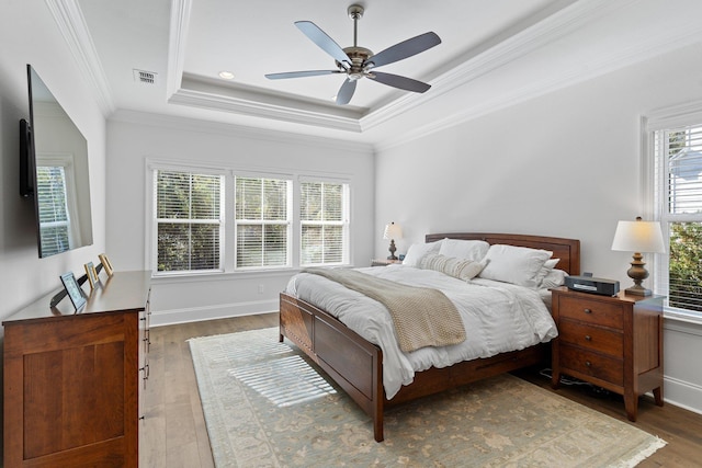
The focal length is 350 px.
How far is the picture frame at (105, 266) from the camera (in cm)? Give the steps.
Edges: (101, 253), (111, 276)
Real span ~ 21.3 cm
Apparent span = sqrt((111 - 101)**2 + (276 - 253)**2) = 25 px
Distance from the camera = focal length * real span / apparent span = 350 * 21.3 / 25 = 298.2 cm
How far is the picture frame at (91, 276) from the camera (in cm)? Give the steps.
Edges: (88, 262), (95, 288)
Real span ~ 17.9 cm
Apparent span = sqrt((95 - 88)**2 + (288 - 262)**2) = 27 px
Distance from the camera = focal length * real span / apparent span = 350 * 17.9 / 27 = 232.0 cm
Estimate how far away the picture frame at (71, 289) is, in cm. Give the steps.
Edges: (65, 273), (82, 309)
Real span ~ 19.2 cm
Apparent span = sqrt((82 - 65)**2 + (309 - 273)**2) = 40 px
Distance from the camera = focal length * real span / apparent span = 350 * 19.2 / 40 = 168.0 cm
